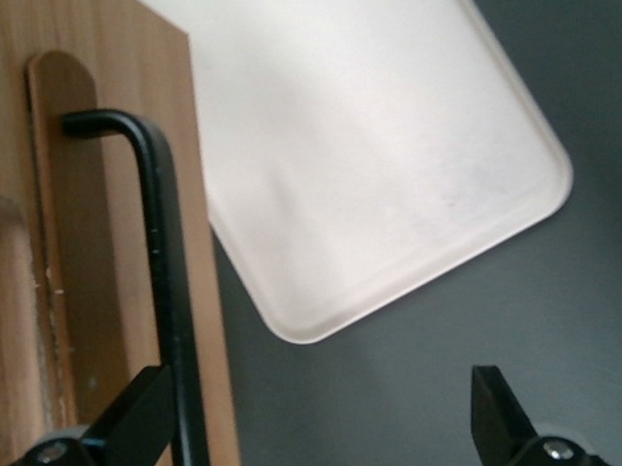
[request] Tell me the distance from the camera to the surface at <258, 176>. Reply in plain English.
[reply] About 0.440 meters from the camera.
[request] Determine the distance from the surface at <296, 287> to the handle bar seen at <172, 320>. Reply in plain English.
[reply] About 0.259 meters.
[request] I want the one farther from the camera, the handle bar seen at <172, 320> or the surface at <180, 65>. Reply in plain English.
[reply] The surface at <180, 65> lies farther out.
[request] Compute the norm of the vector from the surface at <258, 176> to the surface at <293, 284>. Reply in plain English.
[reply] It comes to 0.098 meters.
